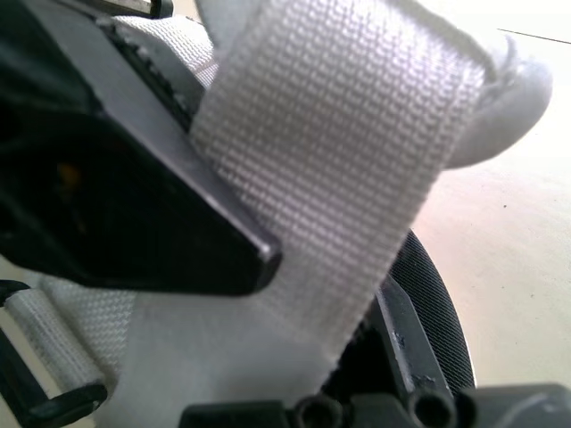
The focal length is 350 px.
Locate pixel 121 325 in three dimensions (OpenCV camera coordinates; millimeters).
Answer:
(-32, 21, 67)

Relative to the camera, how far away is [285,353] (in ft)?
0.181

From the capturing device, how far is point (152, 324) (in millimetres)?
63

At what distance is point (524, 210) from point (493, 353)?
2.48 inches

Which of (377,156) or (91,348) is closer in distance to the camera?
(377,156)

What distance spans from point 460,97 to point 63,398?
8.7 centimetres

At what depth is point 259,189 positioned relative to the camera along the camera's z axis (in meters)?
0.052

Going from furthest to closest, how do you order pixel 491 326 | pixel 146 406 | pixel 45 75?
pixel 491 326
pixel 146 406
pixel 45 75

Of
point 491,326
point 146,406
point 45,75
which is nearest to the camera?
point 45,75

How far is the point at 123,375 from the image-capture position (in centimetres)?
6.8

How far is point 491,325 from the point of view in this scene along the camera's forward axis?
11.2 cm

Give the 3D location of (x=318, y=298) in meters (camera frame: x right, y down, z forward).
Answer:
(0.005, 0.012, 0.052)

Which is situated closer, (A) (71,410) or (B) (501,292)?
(A) (71,410)

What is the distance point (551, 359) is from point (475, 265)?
3.5 cm

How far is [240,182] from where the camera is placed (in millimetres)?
52

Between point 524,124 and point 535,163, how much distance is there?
0.125m

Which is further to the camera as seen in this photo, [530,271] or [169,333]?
[530,271]

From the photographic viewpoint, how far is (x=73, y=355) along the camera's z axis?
0.071 m

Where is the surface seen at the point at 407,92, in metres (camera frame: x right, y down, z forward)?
(0.017, -0.017, 0.048)

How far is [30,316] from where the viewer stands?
73 millimetres

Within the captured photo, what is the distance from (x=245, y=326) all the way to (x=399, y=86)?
0.042m

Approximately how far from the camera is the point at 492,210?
0.461 feet

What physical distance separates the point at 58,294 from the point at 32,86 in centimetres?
4.8
